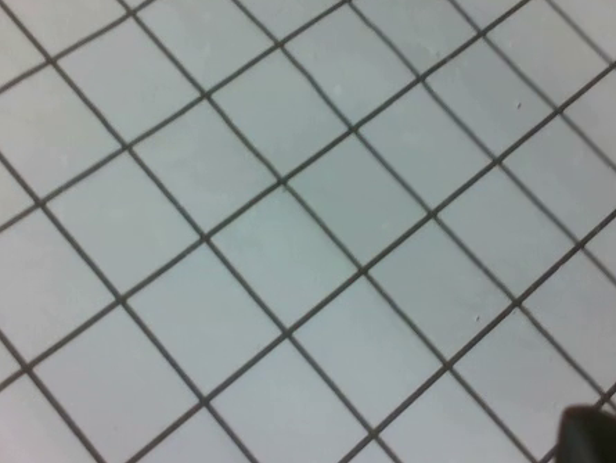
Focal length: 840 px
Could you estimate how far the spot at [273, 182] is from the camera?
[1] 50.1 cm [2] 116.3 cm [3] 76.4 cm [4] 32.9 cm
4
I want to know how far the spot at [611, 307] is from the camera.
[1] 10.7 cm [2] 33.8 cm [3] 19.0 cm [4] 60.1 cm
2
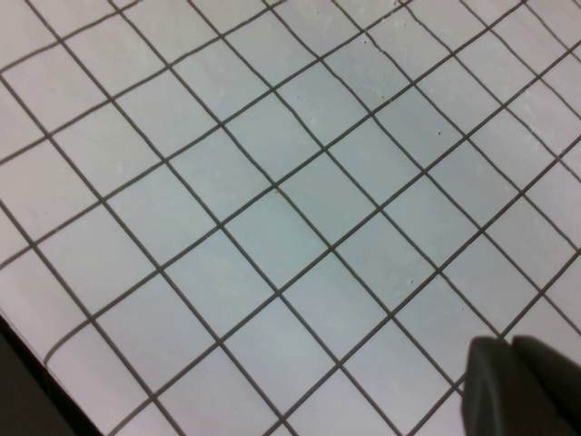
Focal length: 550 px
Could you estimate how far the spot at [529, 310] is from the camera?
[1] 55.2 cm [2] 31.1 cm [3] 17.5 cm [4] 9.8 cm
2
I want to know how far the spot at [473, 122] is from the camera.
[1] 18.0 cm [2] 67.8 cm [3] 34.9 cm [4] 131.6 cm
3
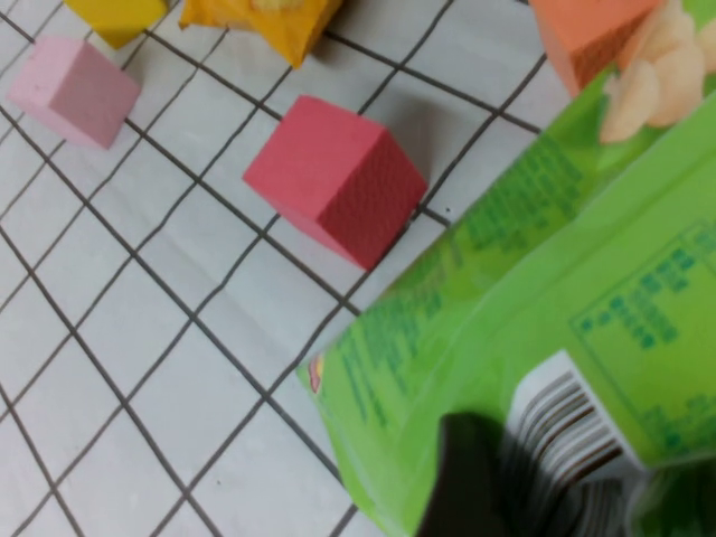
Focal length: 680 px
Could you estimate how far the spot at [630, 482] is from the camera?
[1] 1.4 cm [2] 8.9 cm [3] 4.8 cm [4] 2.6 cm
2
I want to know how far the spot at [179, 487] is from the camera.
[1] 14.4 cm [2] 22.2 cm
2
